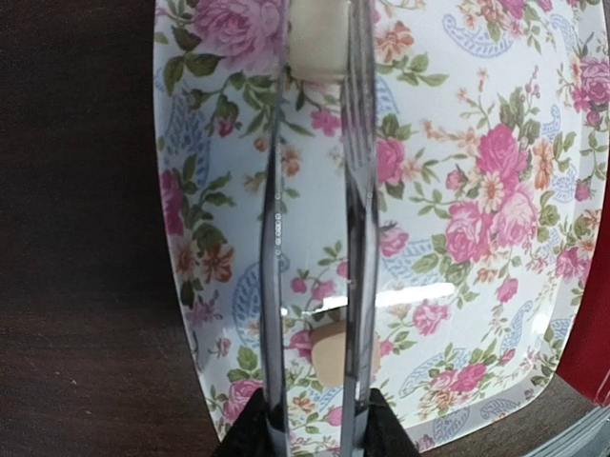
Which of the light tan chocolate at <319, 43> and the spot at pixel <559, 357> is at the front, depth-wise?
the light tan chocolate at <319, 43>
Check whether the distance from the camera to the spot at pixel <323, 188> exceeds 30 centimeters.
no
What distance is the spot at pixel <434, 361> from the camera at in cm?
14.5 centimeters
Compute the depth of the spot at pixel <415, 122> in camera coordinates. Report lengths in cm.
10.7 centimeters
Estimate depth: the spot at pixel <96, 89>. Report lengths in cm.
8.2 centimeters
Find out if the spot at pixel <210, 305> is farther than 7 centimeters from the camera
yes
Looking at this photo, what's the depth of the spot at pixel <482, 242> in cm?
12.9 centimeters
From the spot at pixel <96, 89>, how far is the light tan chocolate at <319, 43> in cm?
7.4 centimeters
